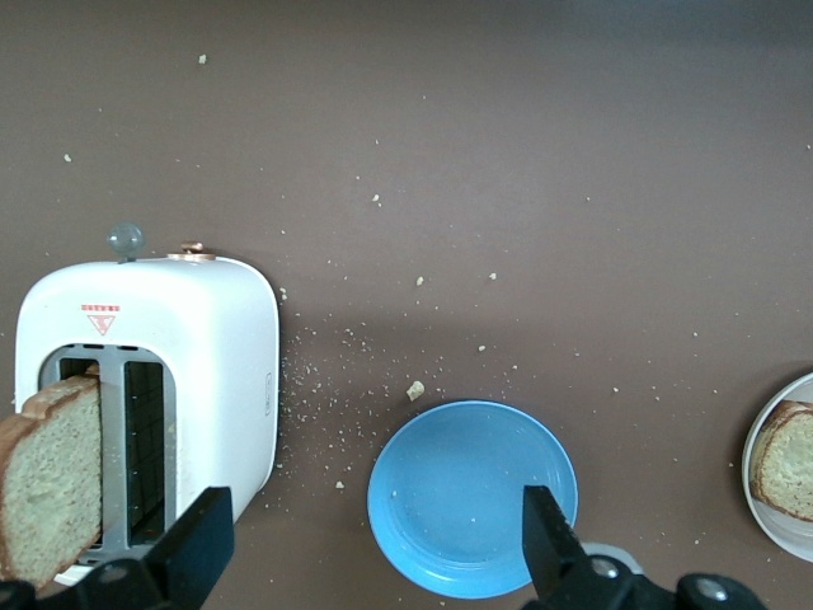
- remaining stroke from the jaw tips to the toaster: 5.7 inches
- the toaster left-right relation to gripper: left
- the slice at (48, 441) ahead of fingertips along the gripper's axis: 4.2 inches
- the blue plate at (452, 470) left-right relation to gripper: right
- the slice at (48, 441) left/right of gripper: left
- required vertical end effector shift to the toaster, wrist frame: 1.5 inches up
